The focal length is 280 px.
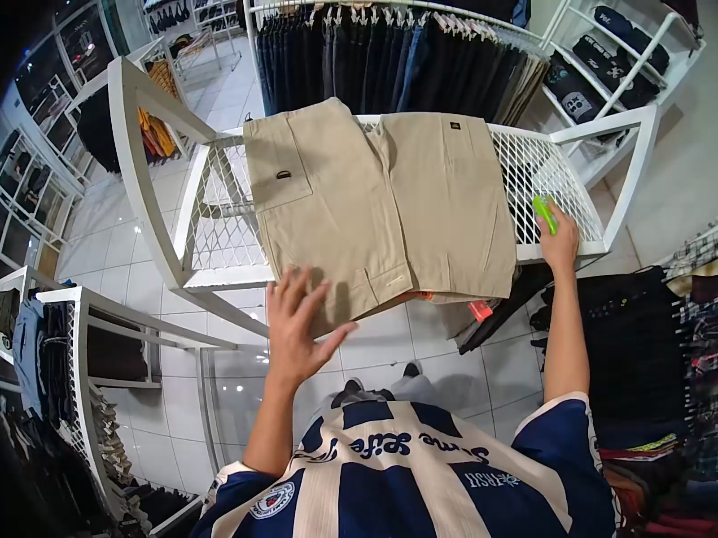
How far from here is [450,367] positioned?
1.395 m

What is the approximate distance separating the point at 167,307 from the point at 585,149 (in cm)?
289.0

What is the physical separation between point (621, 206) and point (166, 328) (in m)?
2.128

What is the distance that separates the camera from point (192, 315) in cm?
145.7

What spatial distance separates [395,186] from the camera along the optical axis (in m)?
0.494

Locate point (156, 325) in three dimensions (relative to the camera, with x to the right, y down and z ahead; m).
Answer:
(-1.311, 0.352, 1.391)

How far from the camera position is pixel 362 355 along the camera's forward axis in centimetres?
145.3

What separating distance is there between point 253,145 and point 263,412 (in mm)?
518

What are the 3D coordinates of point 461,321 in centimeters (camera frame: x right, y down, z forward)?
(35.4, 18.4, 91.0)

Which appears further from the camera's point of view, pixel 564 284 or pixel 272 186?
pixel 272 186

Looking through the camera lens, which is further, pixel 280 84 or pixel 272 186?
pixel 280 84

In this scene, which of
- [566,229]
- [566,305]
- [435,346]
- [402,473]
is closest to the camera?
[402,473]

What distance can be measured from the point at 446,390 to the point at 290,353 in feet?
4.162

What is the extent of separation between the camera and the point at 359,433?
34.6 centimetres

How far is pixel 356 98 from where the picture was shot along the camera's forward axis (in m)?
1.174

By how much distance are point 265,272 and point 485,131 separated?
0.590m

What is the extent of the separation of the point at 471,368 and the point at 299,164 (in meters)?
1.377

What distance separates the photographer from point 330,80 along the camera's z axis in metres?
1.072

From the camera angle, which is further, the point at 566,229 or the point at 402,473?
the point at 566,229

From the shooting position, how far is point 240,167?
20.68 inches

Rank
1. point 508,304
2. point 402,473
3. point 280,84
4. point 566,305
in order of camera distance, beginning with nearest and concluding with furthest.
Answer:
point 402,473
point 566,305
point 508,304
point 280,84

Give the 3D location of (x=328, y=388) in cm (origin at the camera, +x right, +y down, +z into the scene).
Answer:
(-17.6, 63.1, 137.2)

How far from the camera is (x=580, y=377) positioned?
0.302 metres
